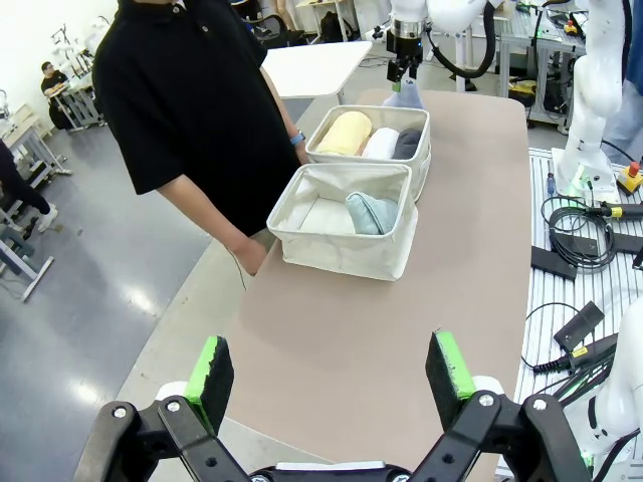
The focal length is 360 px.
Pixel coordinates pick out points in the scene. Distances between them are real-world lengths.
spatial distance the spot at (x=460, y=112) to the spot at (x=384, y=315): 0.78 m
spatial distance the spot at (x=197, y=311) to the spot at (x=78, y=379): 0.97 m
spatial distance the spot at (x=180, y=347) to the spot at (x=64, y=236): 2.10 m
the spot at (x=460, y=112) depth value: 1.08 m
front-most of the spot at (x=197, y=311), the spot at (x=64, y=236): the spot at (x=197, y=311)
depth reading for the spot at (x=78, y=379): 1.85 m
